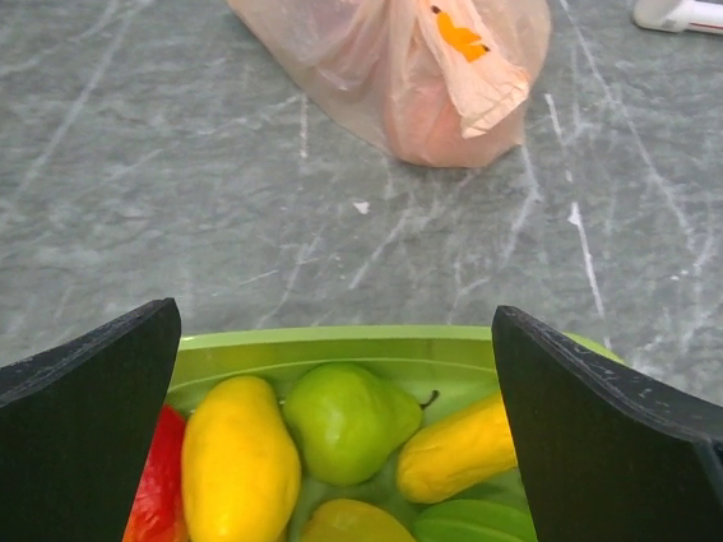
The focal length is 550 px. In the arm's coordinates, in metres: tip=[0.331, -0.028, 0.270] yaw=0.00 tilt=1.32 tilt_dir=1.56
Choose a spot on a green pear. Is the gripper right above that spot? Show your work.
Green pear: at (352, 416)
Spot straight below the gripper: (328, 418)
Offset right in the image: about 0.014 m
Offset up in the image: about 0.001 m
Image right, in the arm's axes = (cos(yaw), sin(yaw)) = (cos(0.00), sin(0.00)) = (1.000, 0.000)
Image up, in the arm's axes = (-sin(yaw), cos(yaw)) = (0.000, 1.000)
Move = offset right * image right + offset up * image up = 0.014 * (1.000, 0.000) + 0.001 * (0.000, 1.000) = (0.014, 0.001) m
New position = tip + move = (0.331, -0.028) + (0.014, 0.001) = (0.345, -0.027) m
Distance to move = sqrt(0.014^2 + 0.001^2) = 0.014 m
Lined up (within 0.02 m)? 0.014 < 0.02, so yes
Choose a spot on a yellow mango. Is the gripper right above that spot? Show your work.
Yellow mango: at (240, 452)
Spot straight below the gripper: (328, 418)
Offset right in the image: about -0.046 m
Offset up in the image: about -0.021 m
Image right, in the arm's axes = (cos(yaw), sin(yaw)) = (cos(0.00), sin(0.00)) = (1.000, 0.000)
Image up, in the arm's axes = (-sin(yaw), cos(yaw)) = (0.000, 1.000)
Move = offset right * image right + offset up * image up = -0.046 * (1.000, 0.000) + (-0.021) * (0.000, 1.000) = (-0.046, -0.021) m
New position = tip + move = (0.331, -0.028) + (-0.046, -0.021) = (0.285, -0.049) m
Distance to move = sqrt((-0.046)^2 + (-0.021)^2) = 0.051 m
Lined up (within 0.02 m)? 0.051 >= 0.02, so no
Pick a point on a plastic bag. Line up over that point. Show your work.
Plastic bag: at (401, 24)
Spot straight below the gripper: (328, 418)
Offset right in the image: about 0.039 m
Offset up in the image: about 0.241 m
Image right, in the arm's axes = (cos(yaw), sin(yaw)) = (cos(0.00), sin(0.00)) = (1.000, 0.000)
Image up, in the arm's axes = (-sin(yaw), cos(yaw)) = (0.000, 1.000)
Move = offset right * image right + offset up * image up = 0.039 * (1.000, 0.000) + 0.241 * (0.000, 1.000) = (0.039, 0.241) m
New position = tip + move = (0.331, -0.028) + (0.039, 0.241) = (0.370, 0.213) m
Distance to move = sqrt(0.039^2 + 0.241^2) = 0.244 m
Lined up before moving (within 0.02 m)? 0.244 >= 0.02, so no
